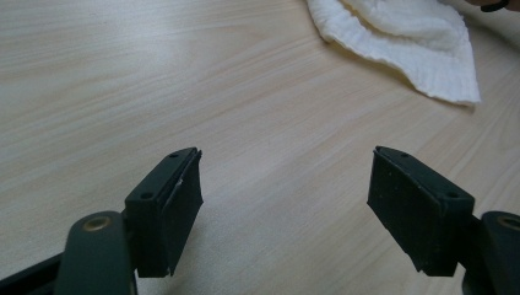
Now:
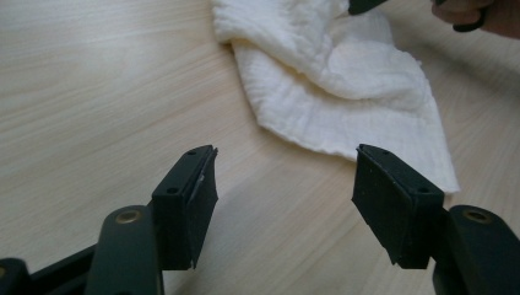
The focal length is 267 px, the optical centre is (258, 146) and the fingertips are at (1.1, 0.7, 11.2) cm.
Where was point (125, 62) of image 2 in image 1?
[193, 52]
